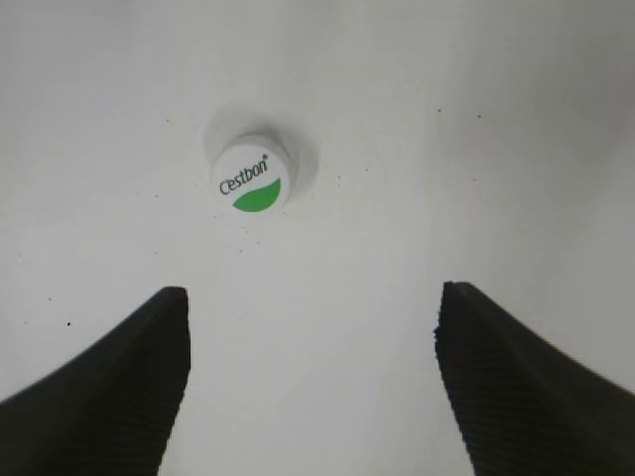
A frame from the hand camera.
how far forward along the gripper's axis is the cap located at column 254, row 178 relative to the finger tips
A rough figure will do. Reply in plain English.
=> Measured along the approach axis, the fingertips are short of the cap located at column 254, row 178 by 7 cm.
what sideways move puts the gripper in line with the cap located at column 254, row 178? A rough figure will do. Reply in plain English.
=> The off-center distance of the cap located at column 254, row 178 from the gripper centerline is 2 cm left.
